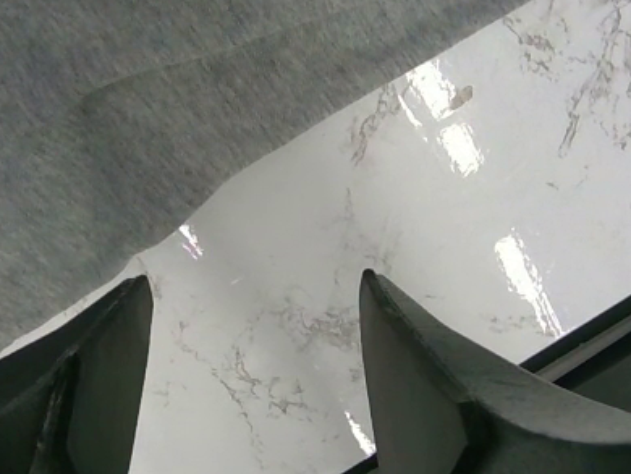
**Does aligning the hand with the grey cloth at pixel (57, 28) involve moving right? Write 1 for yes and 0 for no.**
0

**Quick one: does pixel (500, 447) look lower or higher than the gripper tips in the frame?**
In the frame, pixel (500, 447) appears lower than the gripper tips.

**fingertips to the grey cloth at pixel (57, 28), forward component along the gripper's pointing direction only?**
That'd be 10.1 cm.

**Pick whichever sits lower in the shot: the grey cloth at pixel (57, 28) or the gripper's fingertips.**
In the shot, the gripper's fingertips appear lower than the grey cloth at pixel (57, 28).

